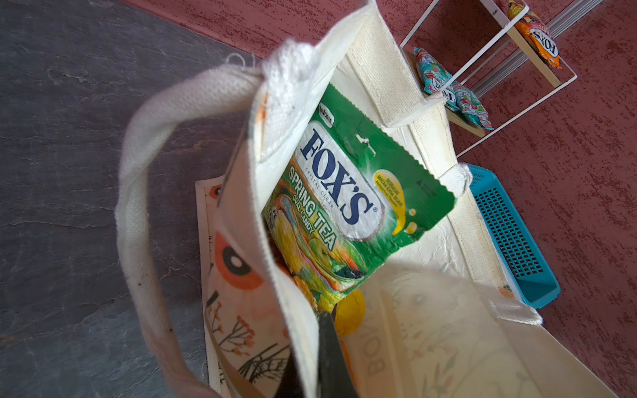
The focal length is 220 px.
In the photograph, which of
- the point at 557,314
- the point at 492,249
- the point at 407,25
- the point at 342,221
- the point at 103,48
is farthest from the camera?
the point at 557,314

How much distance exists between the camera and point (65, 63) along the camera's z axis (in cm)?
31.1

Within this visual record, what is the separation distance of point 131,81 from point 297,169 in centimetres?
36.8

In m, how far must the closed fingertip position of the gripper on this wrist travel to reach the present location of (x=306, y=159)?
0.10

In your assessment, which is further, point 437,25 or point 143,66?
point 437,25

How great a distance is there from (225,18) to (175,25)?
0.10 meters

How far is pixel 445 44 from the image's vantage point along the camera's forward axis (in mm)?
624

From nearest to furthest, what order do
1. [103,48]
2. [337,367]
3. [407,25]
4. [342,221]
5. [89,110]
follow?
[337,367], [342,221], [89,110], [103,48], [407,25]

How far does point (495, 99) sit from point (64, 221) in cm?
108.5

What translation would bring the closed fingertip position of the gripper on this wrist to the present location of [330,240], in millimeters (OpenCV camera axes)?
(11, -24, 56)

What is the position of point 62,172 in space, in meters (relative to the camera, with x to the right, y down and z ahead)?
(-0.294, -0.028, 0.259)

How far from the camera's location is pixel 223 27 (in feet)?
1.62

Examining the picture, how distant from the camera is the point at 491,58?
2.313 ft

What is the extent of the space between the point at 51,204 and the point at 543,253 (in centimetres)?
102.3

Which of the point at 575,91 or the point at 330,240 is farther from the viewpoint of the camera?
the point at 575,91

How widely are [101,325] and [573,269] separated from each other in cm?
96.2

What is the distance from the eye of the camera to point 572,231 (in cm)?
59.1

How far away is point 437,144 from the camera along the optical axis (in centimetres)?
21.7

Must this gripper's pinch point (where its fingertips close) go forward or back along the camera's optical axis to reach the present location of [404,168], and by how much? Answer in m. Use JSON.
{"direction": "forward", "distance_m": 0.018}

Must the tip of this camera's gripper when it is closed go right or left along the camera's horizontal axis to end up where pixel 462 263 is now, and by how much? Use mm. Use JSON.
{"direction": "right", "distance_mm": 158}

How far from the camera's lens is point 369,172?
0.413ft

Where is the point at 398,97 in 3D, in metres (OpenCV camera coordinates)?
(0.060, -0.068, 0.162)

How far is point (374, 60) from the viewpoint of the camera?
150mm

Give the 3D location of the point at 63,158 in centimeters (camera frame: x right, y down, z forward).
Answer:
(-30.0, -4.4, 26.5)

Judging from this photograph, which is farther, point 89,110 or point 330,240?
point 89,110

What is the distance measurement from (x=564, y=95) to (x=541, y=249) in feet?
1.34

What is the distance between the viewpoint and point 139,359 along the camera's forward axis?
0.23m
